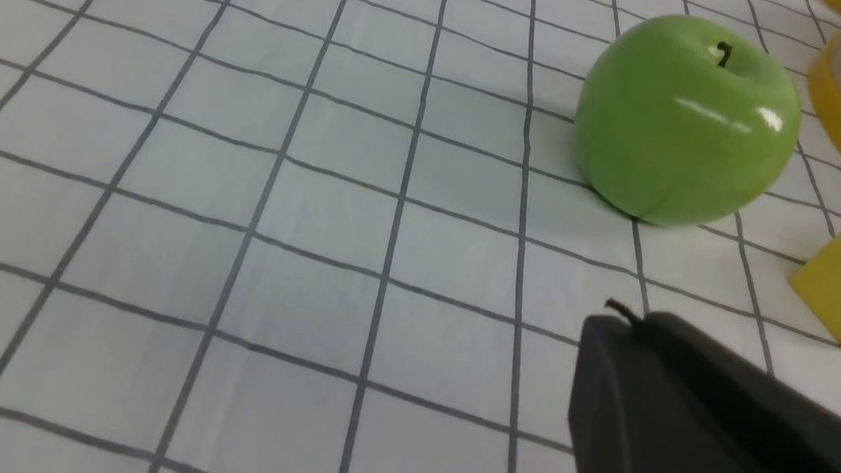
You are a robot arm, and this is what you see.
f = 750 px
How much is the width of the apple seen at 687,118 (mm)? 75
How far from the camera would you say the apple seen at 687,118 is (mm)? 261
